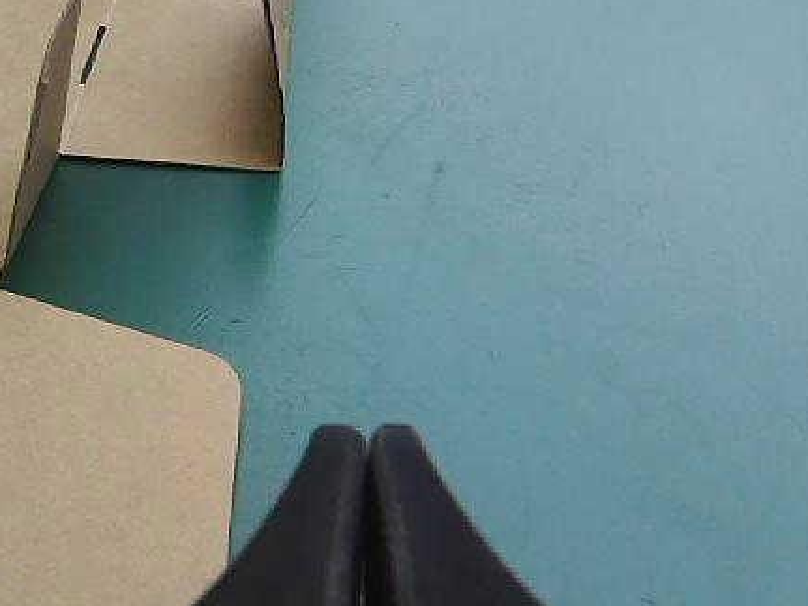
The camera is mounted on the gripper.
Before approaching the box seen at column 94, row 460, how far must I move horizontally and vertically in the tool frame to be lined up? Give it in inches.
The gripper should go 3.5 inches left and 4.1 inches down.
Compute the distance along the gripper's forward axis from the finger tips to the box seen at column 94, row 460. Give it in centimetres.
Something like 16.3 centimetres.
